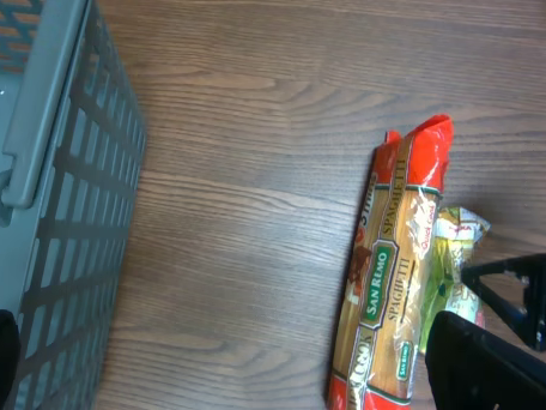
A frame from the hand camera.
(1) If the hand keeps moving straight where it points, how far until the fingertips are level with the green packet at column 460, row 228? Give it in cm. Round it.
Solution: Roughly 23 cm.
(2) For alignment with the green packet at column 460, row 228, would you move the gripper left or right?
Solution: Right.
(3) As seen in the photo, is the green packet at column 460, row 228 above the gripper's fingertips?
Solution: Yes.
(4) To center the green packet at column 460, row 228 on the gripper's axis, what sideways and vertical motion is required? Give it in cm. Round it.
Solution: Right by 22 cm, down by 11 cm.
